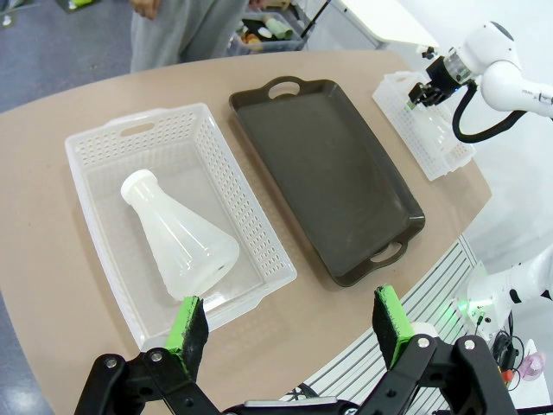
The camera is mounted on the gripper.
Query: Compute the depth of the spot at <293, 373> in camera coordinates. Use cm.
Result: 41.2 cm from the camera.
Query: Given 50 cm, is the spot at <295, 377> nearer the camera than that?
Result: Yes.
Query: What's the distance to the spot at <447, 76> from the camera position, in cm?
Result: About 61.4 cm.
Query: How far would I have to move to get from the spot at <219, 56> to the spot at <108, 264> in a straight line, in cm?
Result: My estimate is 98.6 cm.
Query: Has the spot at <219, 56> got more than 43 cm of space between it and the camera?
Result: Yes.
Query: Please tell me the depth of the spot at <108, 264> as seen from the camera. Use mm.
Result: It's about 308 mm away.
